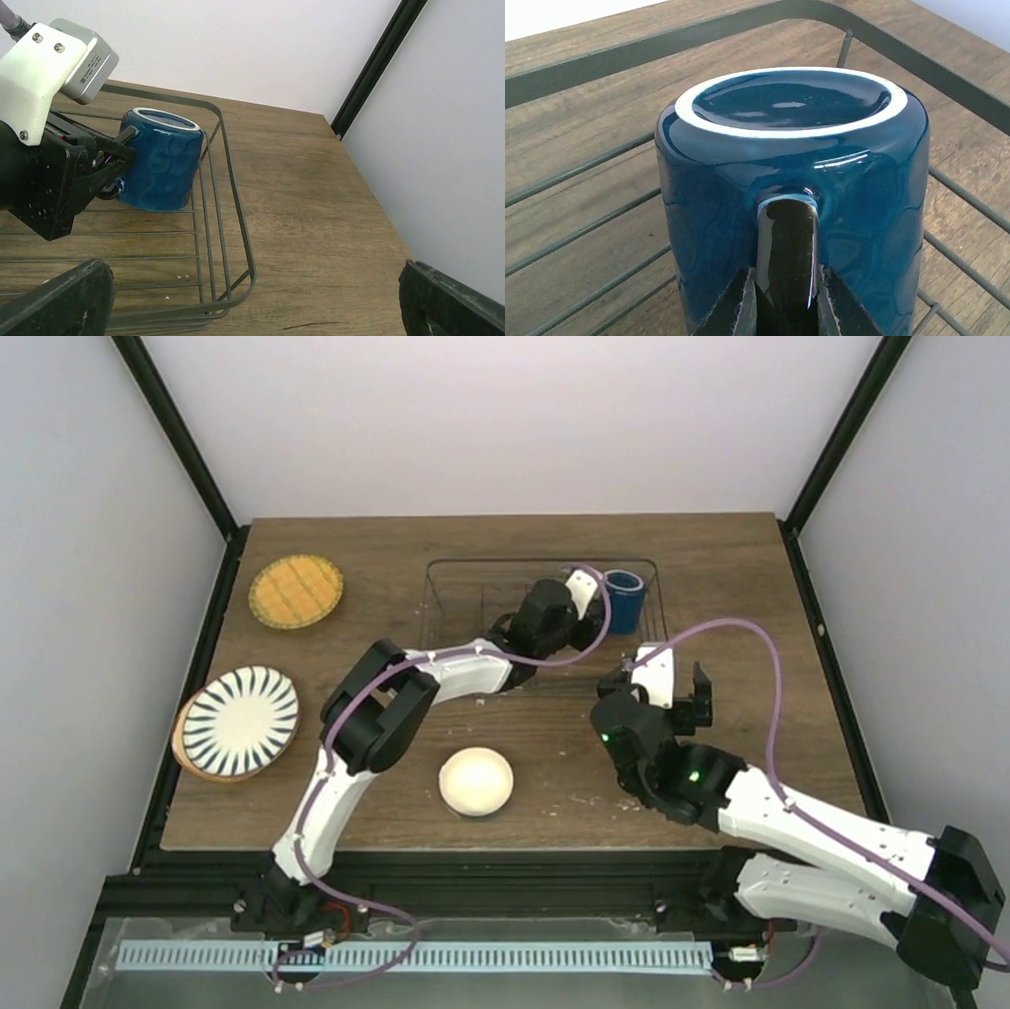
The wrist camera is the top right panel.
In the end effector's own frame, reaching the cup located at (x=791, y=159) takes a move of 1 mm to the right, 33 mm up and 7 mm forward.
